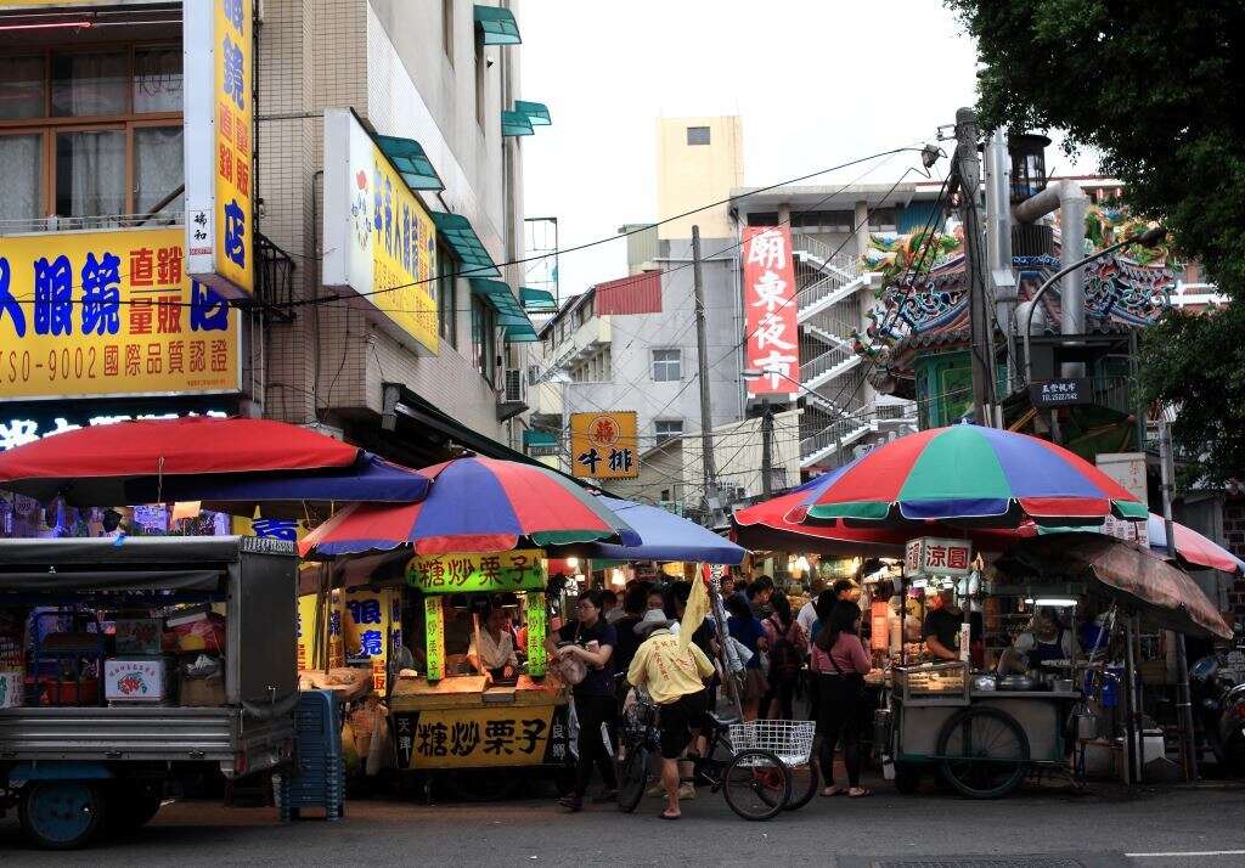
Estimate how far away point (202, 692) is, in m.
11.148
